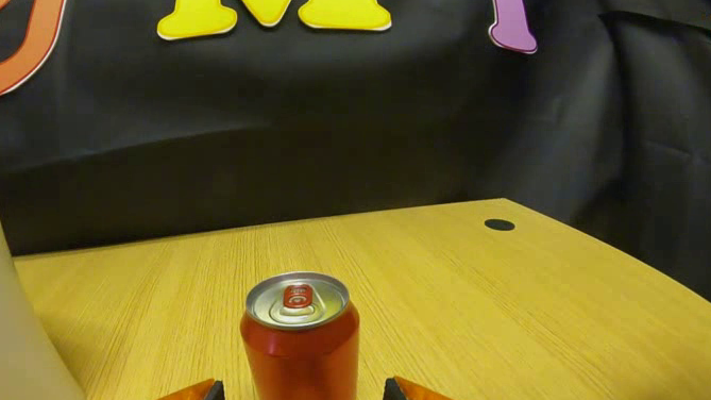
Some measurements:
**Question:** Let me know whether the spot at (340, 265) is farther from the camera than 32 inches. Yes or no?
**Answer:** No.

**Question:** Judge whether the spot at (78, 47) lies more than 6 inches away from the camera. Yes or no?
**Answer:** Yes.

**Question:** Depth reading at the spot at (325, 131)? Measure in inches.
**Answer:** 18.9 inches.

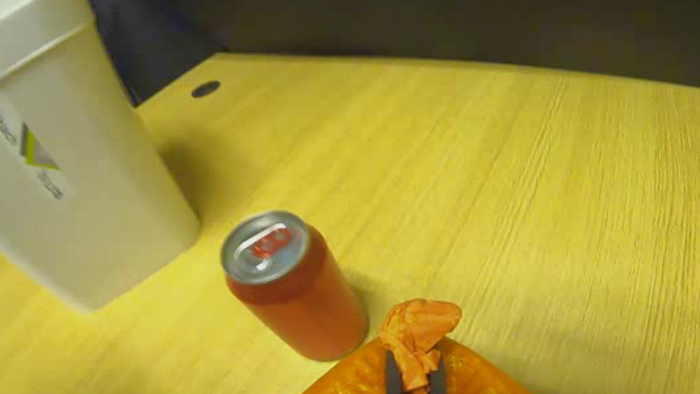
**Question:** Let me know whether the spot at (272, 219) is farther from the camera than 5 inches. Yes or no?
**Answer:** Yes.

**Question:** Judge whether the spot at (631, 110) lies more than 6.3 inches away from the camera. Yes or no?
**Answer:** Yes.

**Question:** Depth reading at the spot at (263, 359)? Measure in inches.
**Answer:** 10.7 inches.

